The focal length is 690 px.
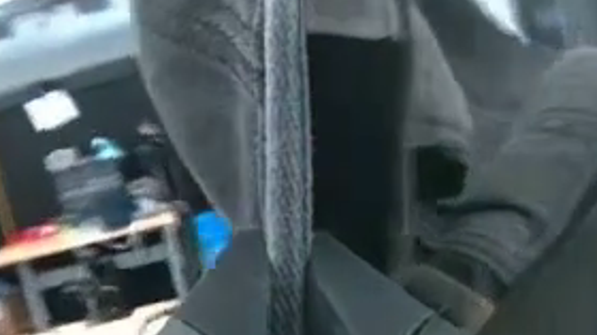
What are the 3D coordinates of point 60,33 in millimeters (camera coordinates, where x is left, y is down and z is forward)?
(1817, -1025, 5072)

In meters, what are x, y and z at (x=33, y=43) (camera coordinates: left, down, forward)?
(2.030, -0.945, 5.054)

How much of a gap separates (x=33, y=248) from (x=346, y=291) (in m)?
5.12

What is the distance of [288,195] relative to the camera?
98 mm

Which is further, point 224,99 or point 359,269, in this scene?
point 224,99

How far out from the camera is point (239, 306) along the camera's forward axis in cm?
7.8

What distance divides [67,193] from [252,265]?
5.25m

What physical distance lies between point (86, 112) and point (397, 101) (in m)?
5.27

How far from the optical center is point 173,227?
4.56 m

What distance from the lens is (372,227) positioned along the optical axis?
130 millimetres

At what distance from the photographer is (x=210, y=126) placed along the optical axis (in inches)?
4.85

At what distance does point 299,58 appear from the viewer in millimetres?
100

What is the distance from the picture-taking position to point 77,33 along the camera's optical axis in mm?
5083

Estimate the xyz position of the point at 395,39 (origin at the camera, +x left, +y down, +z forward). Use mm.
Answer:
(-17, -23, 126)

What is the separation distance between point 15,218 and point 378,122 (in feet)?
17.76

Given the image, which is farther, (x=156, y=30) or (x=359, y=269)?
(x=156, y=30)

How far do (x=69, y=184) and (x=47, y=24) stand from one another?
1236 millimetres

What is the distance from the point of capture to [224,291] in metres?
0.08

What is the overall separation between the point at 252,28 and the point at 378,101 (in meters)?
0.03

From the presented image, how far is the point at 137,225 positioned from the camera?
15.096ft
